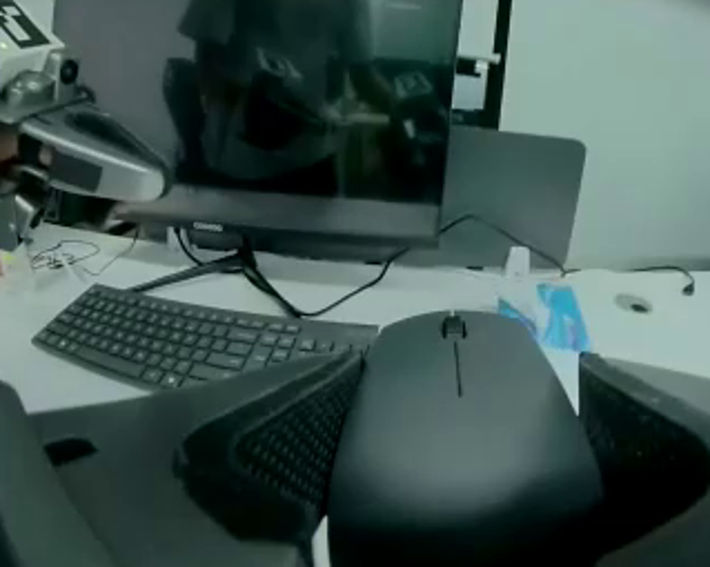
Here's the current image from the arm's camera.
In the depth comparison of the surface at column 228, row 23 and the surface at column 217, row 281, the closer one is the surface at column 228, row 23.
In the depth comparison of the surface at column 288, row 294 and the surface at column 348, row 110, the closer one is the surface at column 348, row 110.
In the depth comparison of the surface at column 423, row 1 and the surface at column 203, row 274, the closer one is the surface at column 423, row 1.
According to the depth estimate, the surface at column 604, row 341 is 0.373 meters from the camera.
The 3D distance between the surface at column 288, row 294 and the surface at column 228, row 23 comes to 0.369 meters.
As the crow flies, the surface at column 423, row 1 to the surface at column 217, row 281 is 0.484 meters.
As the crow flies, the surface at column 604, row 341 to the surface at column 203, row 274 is 0.593 meters.
